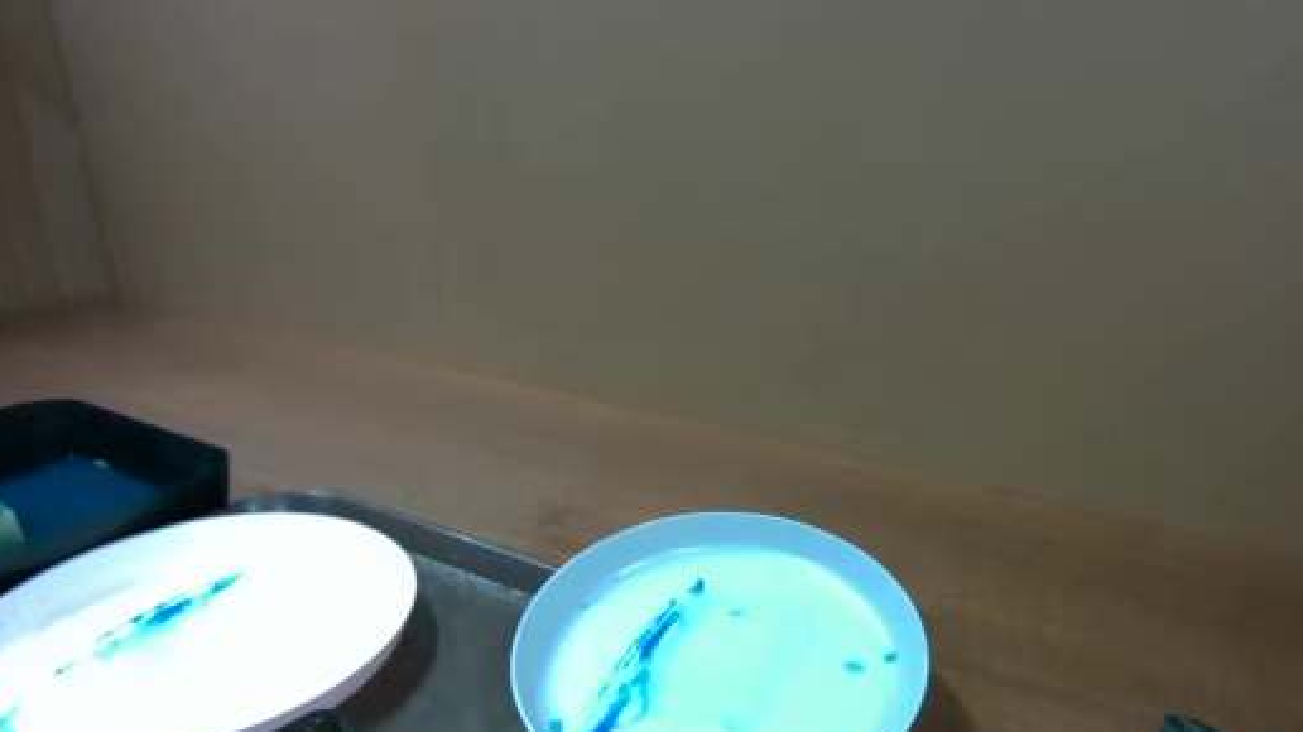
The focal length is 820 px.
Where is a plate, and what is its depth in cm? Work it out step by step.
Pixel: (723, 644)
Edge pixels: (511, 668), (928, 668)
Size in the image = 928 − 511 = 417 px
True size ≈ 18.0 cm
Distance from the camera = focal length × true size ÷ size in the image = 820 × 18.0 ÷ 417 = 35.4 cm
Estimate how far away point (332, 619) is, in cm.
40.4
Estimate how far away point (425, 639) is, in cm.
39.9
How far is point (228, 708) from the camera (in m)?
0.345
